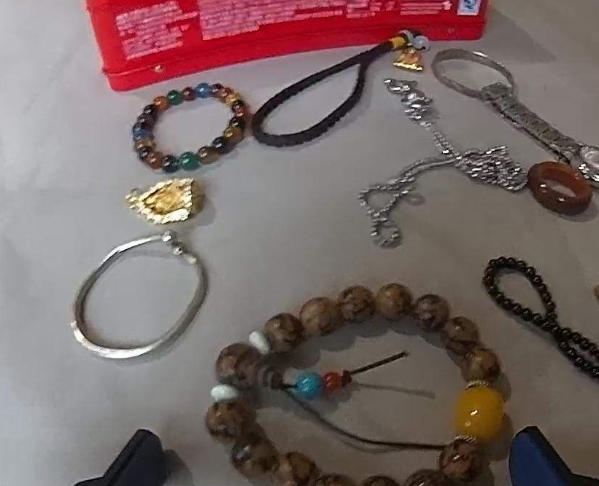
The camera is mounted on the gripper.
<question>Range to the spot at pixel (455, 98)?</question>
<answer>Roughly 21.5 centimetres.</answer>
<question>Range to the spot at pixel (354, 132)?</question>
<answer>Roughly 19.3 centimetres.</answer>
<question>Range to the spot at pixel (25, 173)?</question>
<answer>Roughly 19.3 centimetres.</answer>
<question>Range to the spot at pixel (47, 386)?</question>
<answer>Roughly 12.3 centimetres.</answer>
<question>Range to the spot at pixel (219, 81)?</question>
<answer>Roughly 23.1 centimetres.</answer>
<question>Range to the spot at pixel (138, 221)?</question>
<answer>Roughly 16.6 centimetres.</answer>
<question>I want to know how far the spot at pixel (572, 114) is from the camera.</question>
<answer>Roughly 21.1 centimetres.</answer>
